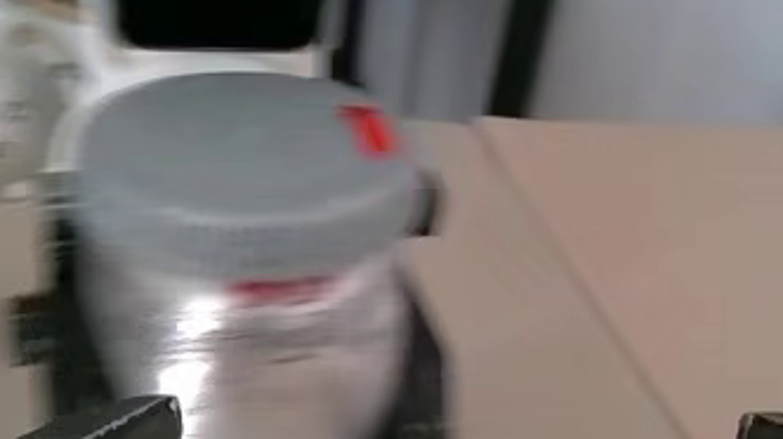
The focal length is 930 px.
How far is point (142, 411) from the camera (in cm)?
9.2
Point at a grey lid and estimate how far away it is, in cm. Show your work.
Location: (222, 175)
Edges: (79, 177), (418, 177)
Span in the image = 418 − 79 = 339 px
True span ≈ 4.6 cm
Distance from the camera = focal length × true span ÷ span in the image = 930 × 4.6 ÷ 339 = 12.6 cm
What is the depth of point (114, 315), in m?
0.135
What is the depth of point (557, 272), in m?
0.559
